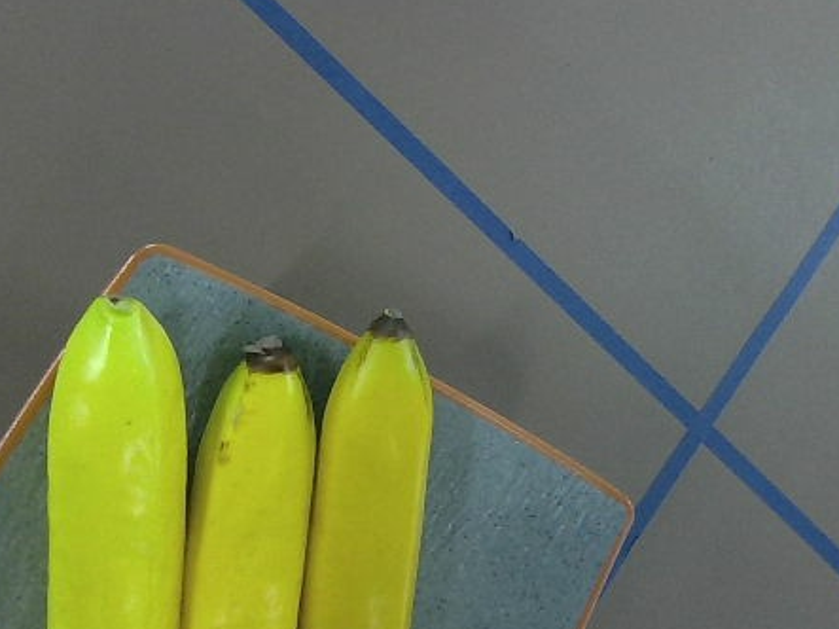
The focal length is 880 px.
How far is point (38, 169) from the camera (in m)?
0.323
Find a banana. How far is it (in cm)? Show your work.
Pixel: (250, 491)
Edges: (190, 524), (305, 535)
Span in pixels = √((305 − 190)² + (535 − 524)²) = 116 px
Real span ≈ 3.6 cm
Distance = focal length × real span / span in pixels = 880 × 3.6 / 116 = 27.3 cm
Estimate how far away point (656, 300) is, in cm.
42.1
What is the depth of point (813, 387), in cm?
45.5
